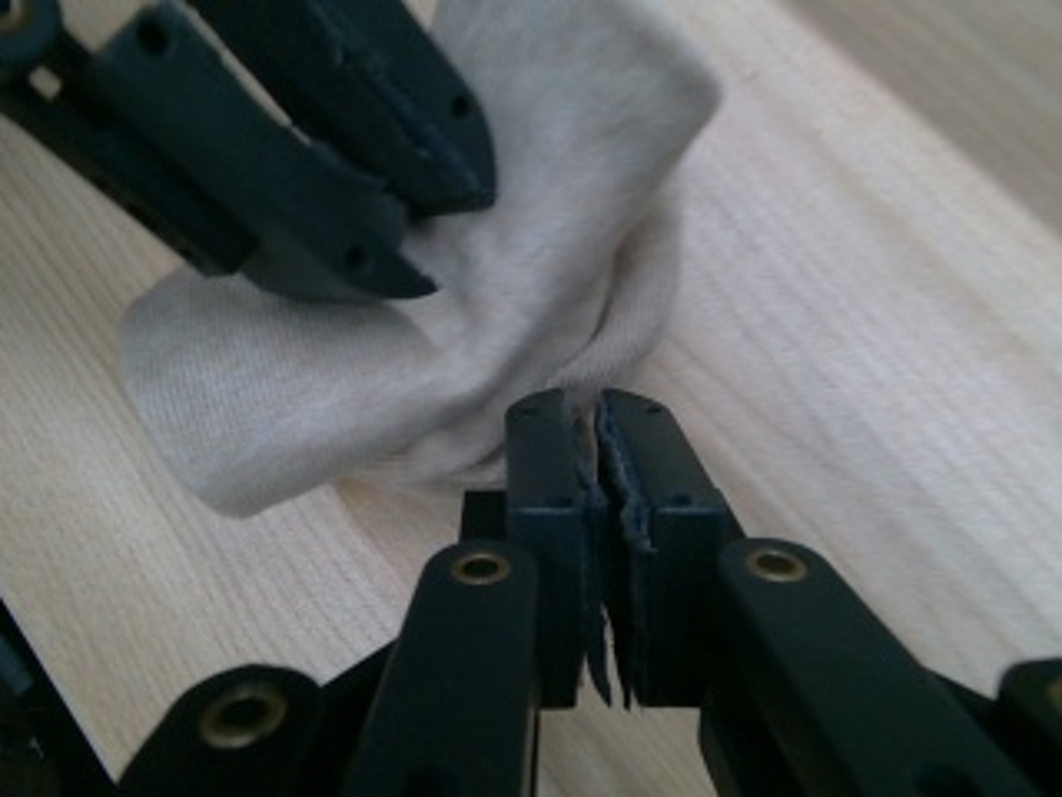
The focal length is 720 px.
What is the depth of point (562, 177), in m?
0.084
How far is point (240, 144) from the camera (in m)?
0.068
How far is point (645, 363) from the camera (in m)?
0.121
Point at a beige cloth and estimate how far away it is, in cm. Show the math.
Pixel: (293, 393)
Endpoints: (211, 501), (685, 42)
Span in the image = √((685 − 211)² + (501 − 42)²) = 660 px
Physical span ≈ 7.7 cm
Depth = focal length × physical span ÷ span in the image = 720 × 7.7 ÷ 660 = 8.4 cm
